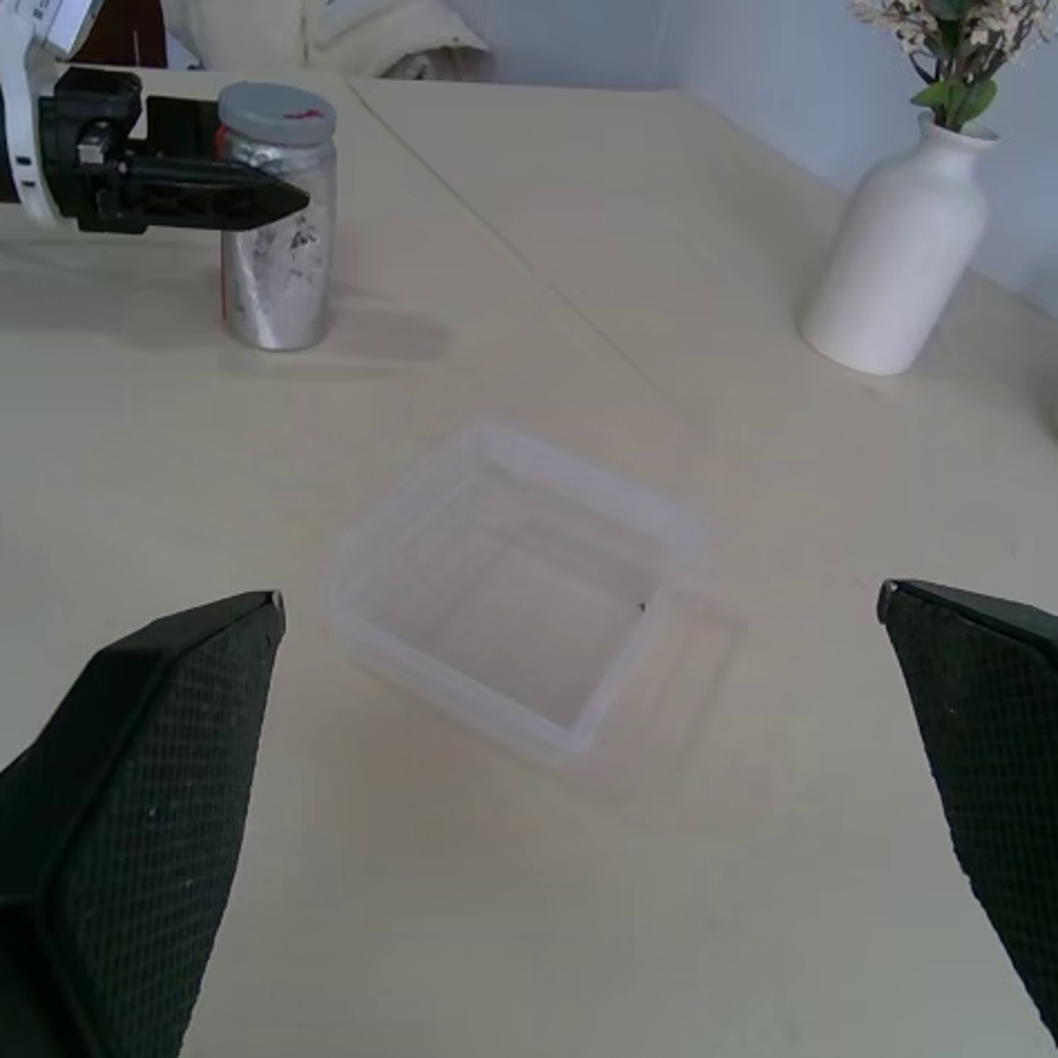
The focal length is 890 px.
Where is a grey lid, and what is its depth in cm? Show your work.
Pixel: (268, 112)
Edge pixels: (220, 107), (335, 121)
Size in pixels = sqrt((335 - 220)**2 + (121 - 107)**2) = 116 px
Physical size ~ 4.8 cm
Depth = focal length * physical size / size in pixels = 890 * 4.8 / 116 = 36.8 cm
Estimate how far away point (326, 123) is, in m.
0.382
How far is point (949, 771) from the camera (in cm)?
8.9
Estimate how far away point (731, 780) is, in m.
0.299
